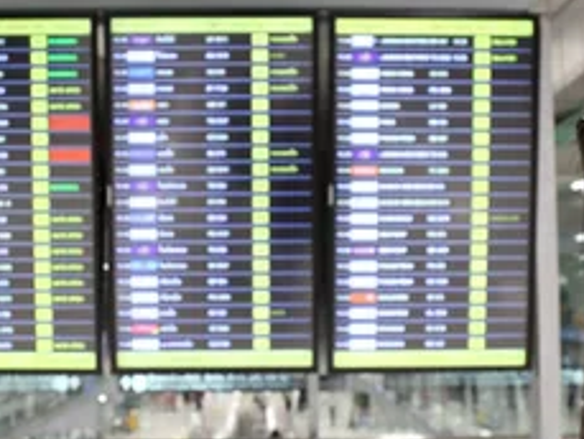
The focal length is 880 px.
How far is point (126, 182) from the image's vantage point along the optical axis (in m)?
2.80

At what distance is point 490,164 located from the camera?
284 centimetres

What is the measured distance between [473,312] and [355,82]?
32.8 inches

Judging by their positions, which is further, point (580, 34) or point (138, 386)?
point (580, 34)

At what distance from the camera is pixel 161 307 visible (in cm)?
281

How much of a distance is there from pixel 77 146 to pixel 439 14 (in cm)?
124

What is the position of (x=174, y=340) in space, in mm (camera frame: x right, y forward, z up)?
(-378, 2819, -388)

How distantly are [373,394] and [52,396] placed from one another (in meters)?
2.40

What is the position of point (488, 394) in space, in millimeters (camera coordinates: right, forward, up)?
(1356, 6096, -1206)

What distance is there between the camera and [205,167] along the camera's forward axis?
280 cm

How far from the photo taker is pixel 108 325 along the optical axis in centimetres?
280

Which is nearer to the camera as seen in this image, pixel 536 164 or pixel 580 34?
pixel 536 164

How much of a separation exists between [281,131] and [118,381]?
1000 millimetres

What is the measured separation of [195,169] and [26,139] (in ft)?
1.79

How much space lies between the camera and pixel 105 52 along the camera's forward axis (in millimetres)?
2780

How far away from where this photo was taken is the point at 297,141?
2.80 m

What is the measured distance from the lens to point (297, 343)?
111 inches

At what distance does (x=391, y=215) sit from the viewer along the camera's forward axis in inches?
111

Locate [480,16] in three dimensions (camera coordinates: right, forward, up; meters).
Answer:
(0.61, 2.82, 0.66)

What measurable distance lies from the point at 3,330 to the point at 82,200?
490 mm
